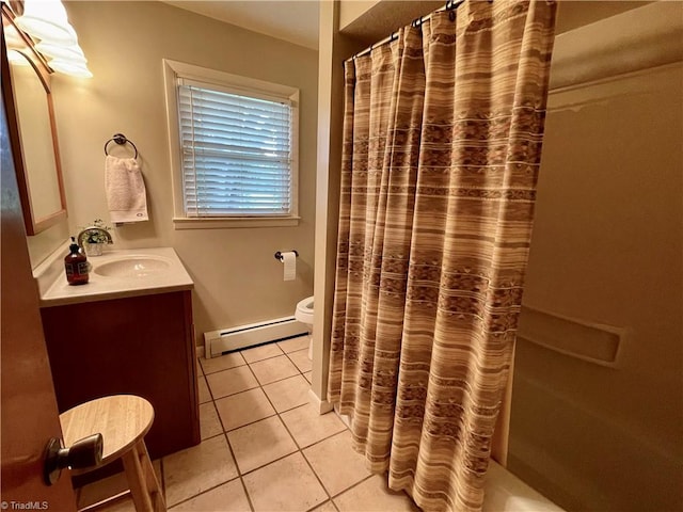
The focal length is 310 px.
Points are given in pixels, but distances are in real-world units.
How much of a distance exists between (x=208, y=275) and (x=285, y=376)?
986 mm

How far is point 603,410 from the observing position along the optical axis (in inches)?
60.3

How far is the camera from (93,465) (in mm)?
559

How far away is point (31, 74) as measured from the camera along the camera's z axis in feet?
4.55

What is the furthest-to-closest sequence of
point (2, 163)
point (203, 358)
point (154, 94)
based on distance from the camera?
point (203, 358), point (154, 94), point (2, 163)

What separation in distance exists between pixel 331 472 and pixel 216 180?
6.73 feet

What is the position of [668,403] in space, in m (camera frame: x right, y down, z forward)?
(1.49, 0.67, 1.39)

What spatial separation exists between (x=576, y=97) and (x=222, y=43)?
223 cm

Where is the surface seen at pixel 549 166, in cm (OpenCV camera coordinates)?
(110, -47, 162)

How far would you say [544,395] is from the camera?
168cm

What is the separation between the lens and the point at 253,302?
8.73 ft

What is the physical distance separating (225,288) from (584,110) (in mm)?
2566

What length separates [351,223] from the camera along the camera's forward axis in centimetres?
147

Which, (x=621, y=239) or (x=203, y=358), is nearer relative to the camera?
(x=621, y=239)

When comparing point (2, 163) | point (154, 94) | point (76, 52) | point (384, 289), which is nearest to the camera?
point (2, 163)

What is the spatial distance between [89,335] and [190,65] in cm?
182

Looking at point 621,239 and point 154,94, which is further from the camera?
point 154,94

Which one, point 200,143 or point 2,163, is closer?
point 2,163

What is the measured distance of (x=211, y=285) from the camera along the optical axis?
2451 mm

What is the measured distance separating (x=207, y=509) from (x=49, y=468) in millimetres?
1061

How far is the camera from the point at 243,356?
8.23 feet

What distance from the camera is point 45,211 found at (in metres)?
1.45

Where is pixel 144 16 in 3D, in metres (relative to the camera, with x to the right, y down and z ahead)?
(-1.25, -1.53, 1.95)
